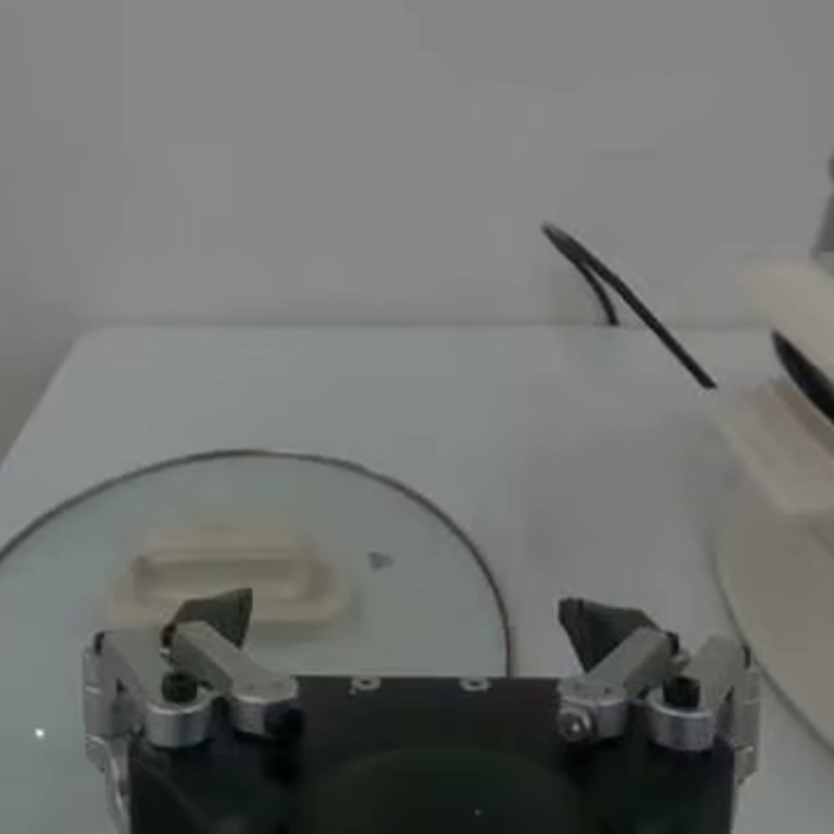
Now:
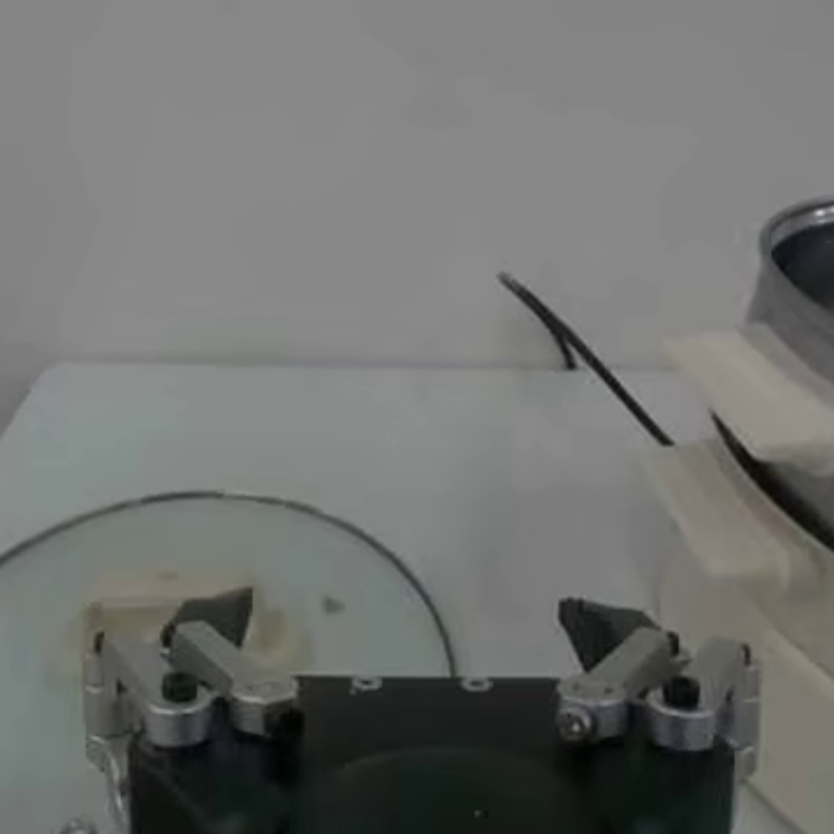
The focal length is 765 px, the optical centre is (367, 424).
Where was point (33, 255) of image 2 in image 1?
[67, 218]
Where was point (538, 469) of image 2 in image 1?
[584, 424]
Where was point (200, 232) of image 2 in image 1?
[234, 190]
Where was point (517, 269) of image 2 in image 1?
[561, 220]
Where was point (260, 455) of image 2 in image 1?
[301, 414]
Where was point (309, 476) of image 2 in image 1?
[351, 433]
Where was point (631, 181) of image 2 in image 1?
[677, 126]
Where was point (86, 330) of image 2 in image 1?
[122, 293]
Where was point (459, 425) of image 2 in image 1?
[502, 381]
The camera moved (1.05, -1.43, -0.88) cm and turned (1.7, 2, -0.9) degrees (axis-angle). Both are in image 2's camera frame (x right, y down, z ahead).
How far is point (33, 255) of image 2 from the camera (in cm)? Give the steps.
Same point in image 1: (67, 218)
Lens distortion: small
With the camera's turn undone = (67, 218) rotated by (-1.7, -2, 0.9) degrees = (41, 234)
Shift in y = 234 - 255 = -21 px
Pixels from centre = 234 - 424 = -190 px
Depth = (focal length * move down - pixels from centre * move ahead) / shift = (765 * (-1.43) - (-190) * (-0.88)) / (-21) = (-1093.95 - 167.2) / (-21) = -1261.15 / (-21) = 60.1 cm
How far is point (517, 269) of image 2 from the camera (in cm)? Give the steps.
Same point in image 1: (561, 220)
Lens distortion: small
With the camera's turn undone = (561, 220) rotated by (-1.7, -2, 0.9) degrees = (534, 249)
Shift in y = 249 - 269 = -20 px
Pixels from centre = 249 - 424 = -175 px
Depth = (focal length * move down - pixels from centre * move ahead) / shift = (765 * (-1.43) - (-175) * (-0.88)) / (-20) = (-1093.95 - 154) / (-20) = -1247.95 / (-20) = 62.4 cm
